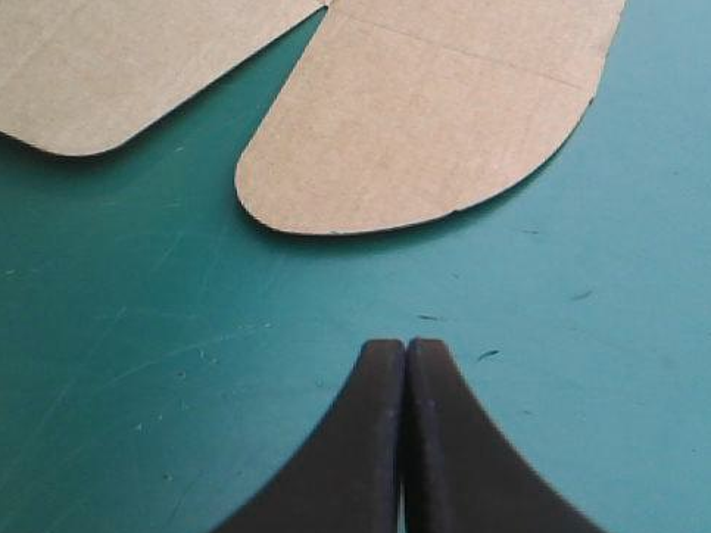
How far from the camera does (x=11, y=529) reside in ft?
0.579

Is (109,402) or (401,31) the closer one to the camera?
(109,402)

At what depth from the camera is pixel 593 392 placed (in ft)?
0.625

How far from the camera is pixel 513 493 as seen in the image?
3.05 inches

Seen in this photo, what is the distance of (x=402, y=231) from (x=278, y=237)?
1.41 inches

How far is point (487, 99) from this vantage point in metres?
0.234

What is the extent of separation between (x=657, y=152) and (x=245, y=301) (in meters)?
0.136

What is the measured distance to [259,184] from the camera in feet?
0.711

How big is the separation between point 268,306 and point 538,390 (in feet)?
0.245

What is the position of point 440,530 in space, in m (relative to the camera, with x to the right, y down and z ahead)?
(0.008, 0.025, 0.071)

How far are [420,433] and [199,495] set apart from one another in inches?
4.06

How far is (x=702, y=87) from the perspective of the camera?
0.783 feet

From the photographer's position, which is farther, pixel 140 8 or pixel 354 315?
pixel 140 8

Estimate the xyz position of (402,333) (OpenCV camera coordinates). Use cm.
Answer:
(1.3, 1.8, 19.7)

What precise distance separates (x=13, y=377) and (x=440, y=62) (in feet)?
0.515

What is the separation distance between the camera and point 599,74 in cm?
23.9

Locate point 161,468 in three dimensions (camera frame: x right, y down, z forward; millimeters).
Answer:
(-46, 48, 182)

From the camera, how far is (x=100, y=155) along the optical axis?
22.2 centimetres

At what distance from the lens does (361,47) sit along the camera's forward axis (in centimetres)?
24.3

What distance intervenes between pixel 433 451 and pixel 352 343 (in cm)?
11.0
